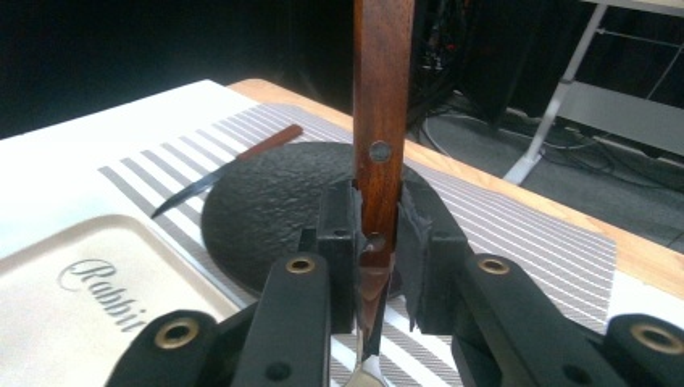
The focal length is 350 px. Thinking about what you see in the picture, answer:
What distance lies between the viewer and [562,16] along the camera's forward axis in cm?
157.0

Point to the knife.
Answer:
(221, 171)

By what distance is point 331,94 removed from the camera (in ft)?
5.426

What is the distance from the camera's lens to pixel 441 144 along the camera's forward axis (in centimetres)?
169.9

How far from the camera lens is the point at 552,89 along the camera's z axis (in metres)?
1.751

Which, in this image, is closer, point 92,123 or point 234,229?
point 234,229

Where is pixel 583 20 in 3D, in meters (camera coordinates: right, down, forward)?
(1.062, -0.761, 1.528)

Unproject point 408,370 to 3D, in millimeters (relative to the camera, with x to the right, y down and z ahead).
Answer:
(43, 113, 223)

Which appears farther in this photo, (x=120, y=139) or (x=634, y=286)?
(x=120, y=139)

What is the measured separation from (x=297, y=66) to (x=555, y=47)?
48.00 inches

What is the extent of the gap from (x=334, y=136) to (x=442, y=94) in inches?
65.66

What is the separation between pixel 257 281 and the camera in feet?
0.801

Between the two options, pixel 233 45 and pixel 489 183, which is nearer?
pixel 489 183

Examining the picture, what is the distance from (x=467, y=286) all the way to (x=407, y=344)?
0.620ft

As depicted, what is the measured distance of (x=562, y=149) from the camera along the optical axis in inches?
66.27

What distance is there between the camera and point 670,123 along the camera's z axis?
4.024 feet

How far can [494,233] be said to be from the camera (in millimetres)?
329

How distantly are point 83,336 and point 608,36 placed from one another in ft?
6.336
